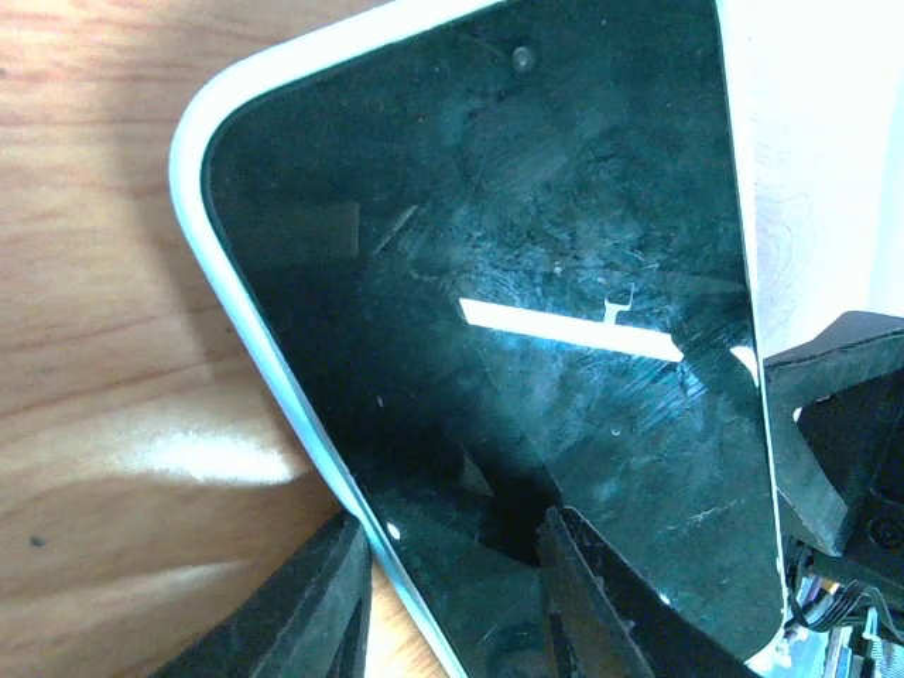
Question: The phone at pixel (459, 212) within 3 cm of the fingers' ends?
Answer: no

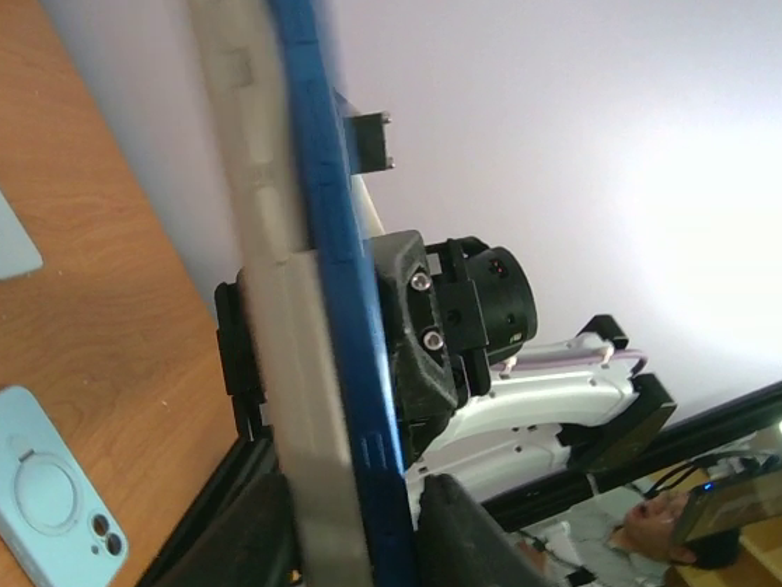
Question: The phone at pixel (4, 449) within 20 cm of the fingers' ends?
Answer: no

